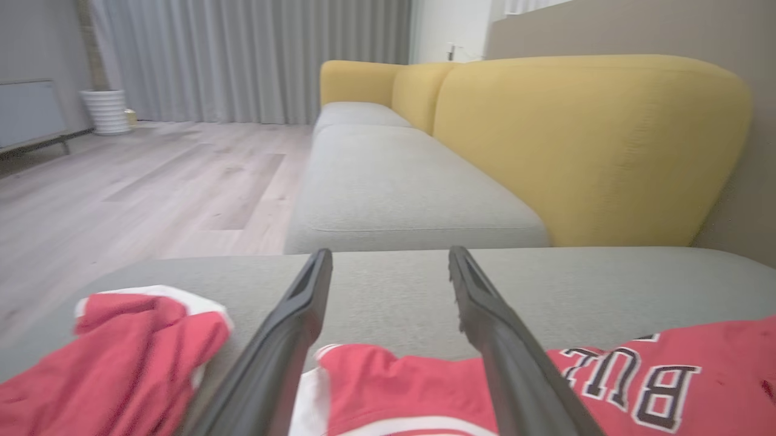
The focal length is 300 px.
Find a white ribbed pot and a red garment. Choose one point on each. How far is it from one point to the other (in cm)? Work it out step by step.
White ribbed pot: at (106, 105), depth ≈ 244.7 cm
Red garment: at (106, 386), depth ≈ 16.6 cm
Gap across the image ≈ 257.3 cm
Depth gap = 244.7 - 16.6 = 228.1 cm
Total distance = √(gap across the image² + depth gap²) = √(257.3² + 228.1²) = 343.9 cm
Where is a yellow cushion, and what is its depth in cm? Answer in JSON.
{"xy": [604, 134], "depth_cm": 55.9}
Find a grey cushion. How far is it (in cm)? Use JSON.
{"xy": [394, 195], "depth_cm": 64.4}
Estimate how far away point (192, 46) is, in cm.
298.8
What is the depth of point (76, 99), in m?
2.35
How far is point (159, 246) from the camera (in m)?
1.06
